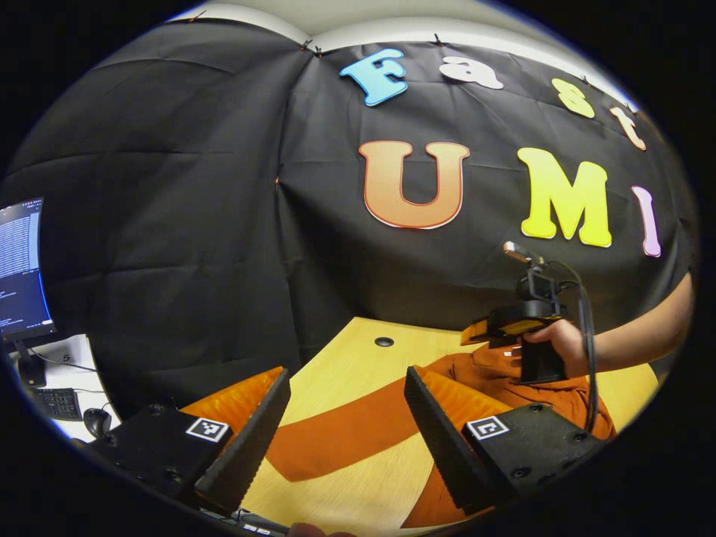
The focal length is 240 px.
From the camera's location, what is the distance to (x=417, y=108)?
60.8 centimetres

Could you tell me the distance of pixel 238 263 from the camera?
2.197 ft

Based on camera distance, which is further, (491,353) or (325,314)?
(325,314)

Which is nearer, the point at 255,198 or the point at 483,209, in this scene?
the point at 483,209

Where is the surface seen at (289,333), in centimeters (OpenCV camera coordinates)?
(-24.4, 26.2, 80.1)

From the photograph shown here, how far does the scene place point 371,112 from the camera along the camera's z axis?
0.663 meters

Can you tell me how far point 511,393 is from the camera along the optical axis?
35.8 centimetres

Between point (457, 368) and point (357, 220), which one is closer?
point (457, 368)

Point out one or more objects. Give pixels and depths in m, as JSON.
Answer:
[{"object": "orange garment", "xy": [494, 380], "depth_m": 0.414}]

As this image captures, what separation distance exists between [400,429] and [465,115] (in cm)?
93.4

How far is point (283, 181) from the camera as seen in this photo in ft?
2.412

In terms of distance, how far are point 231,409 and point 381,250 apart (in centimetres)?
64.8

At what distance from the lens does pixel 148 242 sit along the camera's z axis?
46.5 cm

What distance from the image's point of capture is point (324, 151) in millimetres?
705

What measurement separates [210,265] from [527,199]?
0.952m

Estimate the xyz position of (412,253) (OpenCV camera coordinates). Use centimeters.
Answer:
(15.8, -4.8, 67.4)

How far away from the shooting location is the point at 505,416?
66mm

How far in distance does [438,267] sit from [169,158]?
882mm
